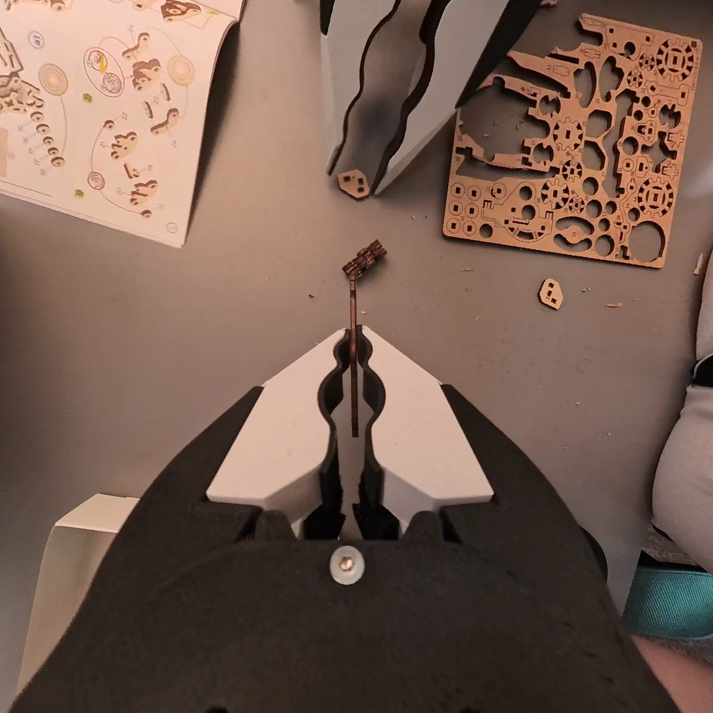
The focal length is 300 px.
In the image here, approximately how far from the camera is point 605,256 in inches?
8.94

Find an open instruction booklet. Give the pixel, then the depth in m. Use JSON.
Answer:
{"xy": [108, 108], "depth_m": 0.178}

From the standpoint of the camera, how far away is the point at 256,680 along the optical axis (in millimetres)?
39

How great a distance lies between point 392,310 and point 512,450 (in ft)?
0.505

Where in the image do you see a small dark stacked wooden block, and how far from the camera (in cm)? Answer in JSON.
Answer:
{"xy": [364, 259], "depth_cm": 19.7}

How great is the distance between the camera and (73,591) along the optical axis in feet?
0.651

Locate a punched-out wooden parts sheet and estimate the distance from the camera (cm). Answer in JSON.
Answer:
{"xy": [578, 154], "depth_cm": 21.8}

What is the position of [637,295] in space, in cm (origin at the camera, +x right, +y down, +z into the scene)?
(22.2, -4.8, 23.6)

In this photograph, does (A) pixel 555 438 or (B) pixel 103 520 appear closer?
(B) pixel 103 520

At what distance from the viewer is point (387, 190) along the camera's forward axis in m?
0.210

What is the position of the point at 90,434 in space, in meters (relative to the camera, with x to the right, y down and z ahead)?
(-0.178, 0.052, 0.200)

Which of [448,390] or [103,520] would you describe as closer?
[448,390]

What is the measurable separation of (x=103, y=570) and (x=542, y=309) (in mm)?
267

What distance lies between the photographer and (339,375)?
0.344 feet

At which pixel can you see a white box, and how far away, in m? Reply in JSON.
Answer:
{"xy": [69, 559], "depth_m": 0.189}

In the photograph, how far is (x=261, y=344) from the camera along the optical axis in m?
0.209

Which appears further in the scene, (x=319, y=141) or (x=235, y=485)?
(x=319, y=141)

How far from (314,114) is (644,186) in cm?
24.9

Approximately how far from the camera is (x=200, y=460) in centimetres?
7.3

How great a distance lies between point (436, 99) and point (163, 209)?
0.175m

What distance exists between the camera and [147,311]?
19.9 centimetres
